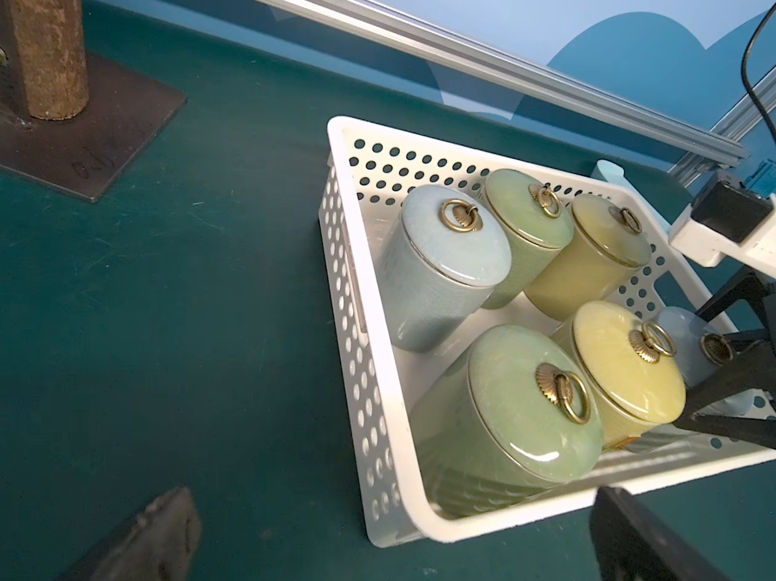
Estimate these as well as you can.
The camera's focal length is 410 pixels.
(1) If I push the green canister near <508, 434> from its left side, will it move away from the centre or toward the centre of the photo?
Solution: Away from the centre
(2) Would the centre of the photo get closer to the green canister near <508, 434> if the green canister near <508, 434> were nudged slightly rightward?
Solution: No
